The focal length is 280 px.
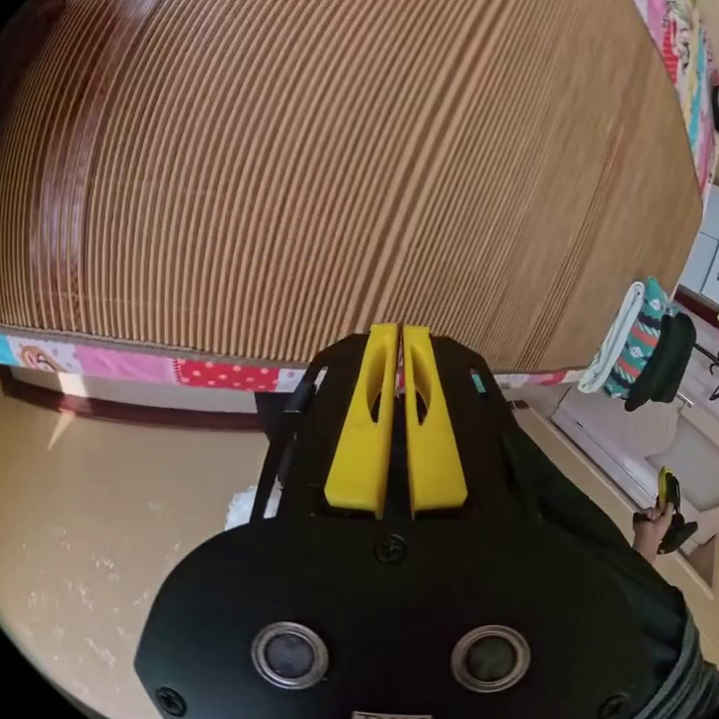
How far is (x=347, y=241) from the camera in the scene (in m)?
0.244

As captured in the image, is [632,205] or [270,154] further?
[632,205]

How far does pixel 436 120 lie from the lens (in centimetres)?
19.3

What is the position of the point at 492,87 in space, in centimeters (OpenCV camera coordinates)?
(12.9, -28.6, 17.9)

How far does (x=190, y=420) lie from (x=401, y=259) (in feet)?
3.872

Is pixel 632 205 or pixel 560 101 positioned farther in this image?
pixel 632 205

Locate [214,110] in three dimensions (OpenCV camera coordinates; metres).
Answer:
(-0.121, -0.183, 0.144)

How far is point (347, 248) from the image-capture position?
0.812 ft

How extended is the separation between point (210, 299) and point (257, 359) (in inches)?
3.04

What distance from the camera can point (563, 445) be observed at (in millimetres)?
1618

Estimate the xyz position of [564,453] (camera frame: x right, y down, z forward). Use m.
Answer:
(1.396, 0.705, 1.552)

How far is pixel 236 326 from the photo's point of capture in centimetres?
25.6

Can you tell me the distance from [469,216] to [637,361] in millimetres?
688

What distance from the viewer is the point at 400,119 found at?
18.8 centimetres

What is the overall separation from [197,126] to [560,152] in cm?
41.7

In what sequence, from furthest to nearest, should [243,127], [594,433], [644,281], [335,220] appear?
[594,433], [644,281], [335,220], [243,127]

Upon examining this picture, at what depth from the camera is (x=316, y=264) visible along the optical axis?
0.816 feet

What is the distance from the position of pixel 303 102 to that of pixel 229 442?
120.7cm

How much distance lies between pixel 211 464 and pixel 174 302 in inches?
39.83

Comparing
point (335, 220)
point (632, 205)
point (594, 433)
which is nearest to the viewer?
point (335, 220)

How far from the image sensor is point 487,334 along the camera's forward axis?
1.226 ft

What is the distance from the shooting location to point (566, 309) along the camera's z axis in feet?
1.364
